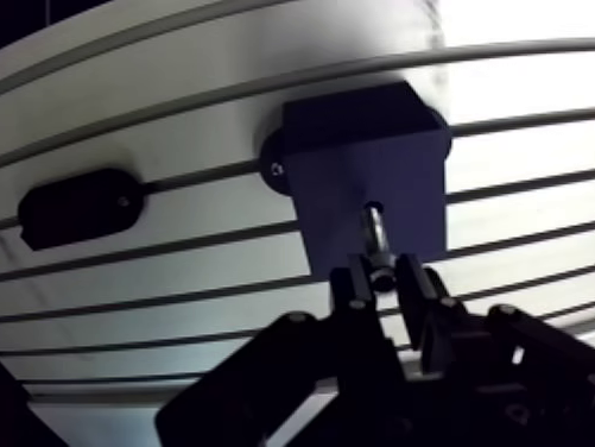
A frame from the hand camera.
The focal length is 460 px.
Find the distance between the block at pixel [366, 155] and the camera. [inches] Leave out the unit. 8
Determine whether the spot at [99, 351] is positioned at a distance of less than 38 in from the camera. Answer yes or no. Yes.
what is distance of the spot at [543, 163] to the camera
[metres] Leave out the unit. 0.28
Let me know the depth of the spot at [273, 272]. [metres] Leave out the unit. 0.33
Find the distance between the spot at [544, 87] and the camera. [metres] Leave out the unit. 0.25
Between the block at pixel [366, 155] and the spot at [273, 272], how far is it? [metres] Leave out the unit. 0.16
